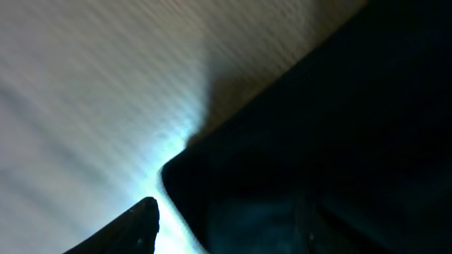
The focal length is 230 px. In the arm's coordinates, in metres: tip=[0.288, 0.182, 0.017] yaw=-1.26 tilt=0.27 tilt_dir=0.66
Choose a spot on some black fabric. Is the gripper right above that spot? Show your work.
Black fabric: pixel (341, 135)
Where the gripper would land: (231, 178)
Offset right in the image: about 0.055 m
Offset up in the image: about 0.027 m
Image right, in the arm's axes = (cos(yaw), sin(yaw)) = (cos(-1.26), sin(-1.26)) = (0.306, -0.952)
Image up, in the arm's axes = (-sin(yaw), cos(yaw)) = (0.952, 0.306)
Move = offset right * image right + offset up * image up = 0.055 * (0.306, -0.952) + 0.027 * (0.952, 0.306) = (0.043, -0.044) m
Goal = tip + move = (0.288, 0.182) + (0.043, -0.044) = (0.331, 0.138) m
Length of the move = sqrt(0.043^2 + (-0.044)^2) = 0.062 m
Lined up (within 0.02 m)? 0.062 >= 0.02, so no
